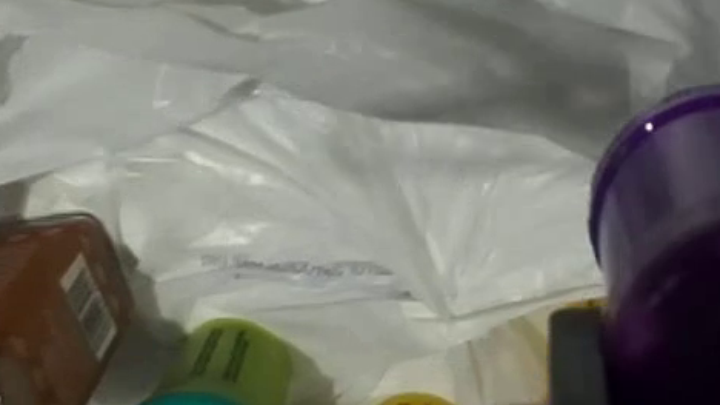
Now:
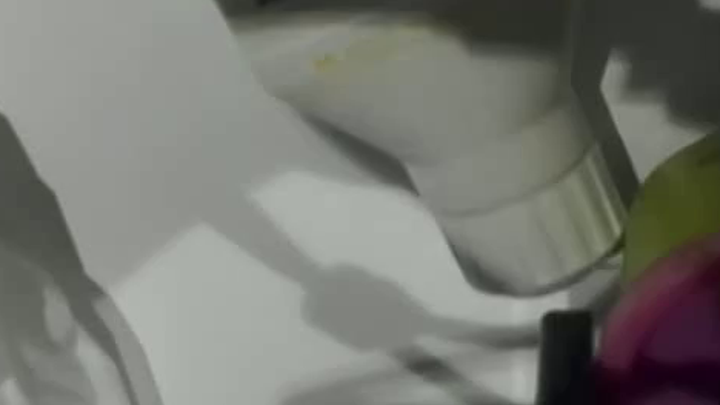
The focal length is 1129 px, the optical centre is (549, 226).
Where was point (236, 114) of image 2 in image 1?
out of view
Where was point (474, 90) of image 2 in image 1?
out of view
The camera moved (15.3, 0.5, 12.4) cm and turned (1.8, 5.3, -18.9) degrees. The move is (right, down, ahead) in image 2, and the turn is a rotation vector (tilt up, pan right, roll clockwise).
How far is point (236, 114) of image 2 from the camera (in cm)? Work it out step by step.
In image 1: out of view, so can't triangulate
Depth by eye: about 22.0 cm
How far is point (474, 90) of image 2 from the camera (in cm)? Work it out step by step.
In image 1: out of view, so can't triangulate
Depth by eye: about 17.5 cm
